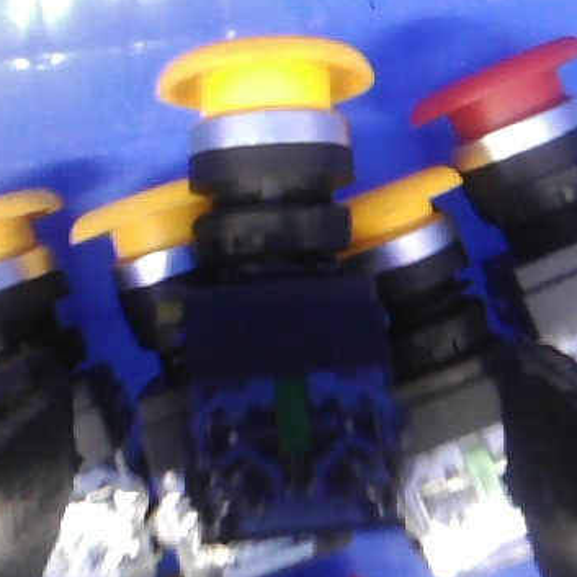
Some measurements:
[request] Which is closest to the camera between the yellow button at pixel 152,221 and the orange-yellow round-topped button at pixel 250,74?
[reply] orange-yellow round-topped button
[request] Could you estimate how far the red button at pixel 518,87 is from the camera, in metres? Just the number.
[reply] 0.156
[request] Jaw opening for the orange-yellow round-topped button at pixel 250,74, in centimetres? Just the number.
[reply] 1.2
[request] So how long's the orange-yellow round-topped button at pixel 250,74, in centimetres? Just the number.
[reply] 3.7
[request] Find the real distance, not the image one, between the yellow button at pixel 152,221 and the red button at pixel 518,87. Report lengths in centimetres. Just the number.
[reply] 7.6
